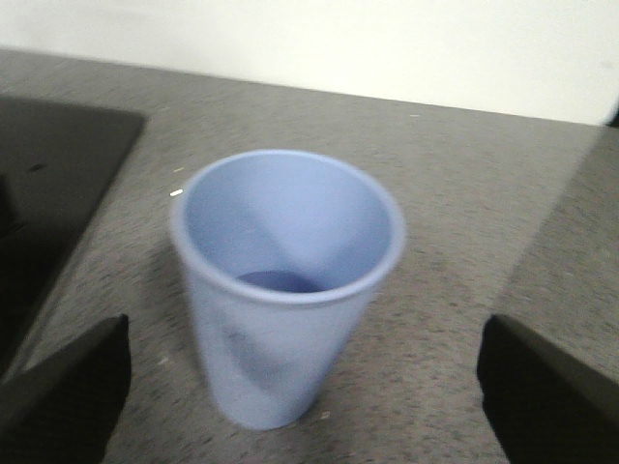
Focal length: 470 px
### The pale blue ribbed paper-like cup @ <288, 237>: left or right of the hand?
left

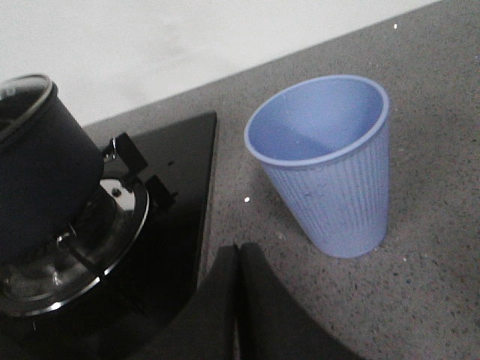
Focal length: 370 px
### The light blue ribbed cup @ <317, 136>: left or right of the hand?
right

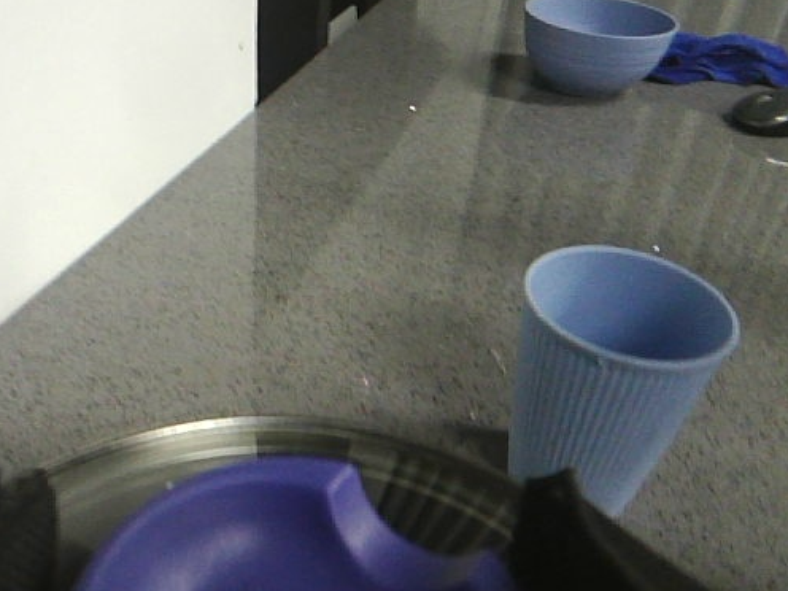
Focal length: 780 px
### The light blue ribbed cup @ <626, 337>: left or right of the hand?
right

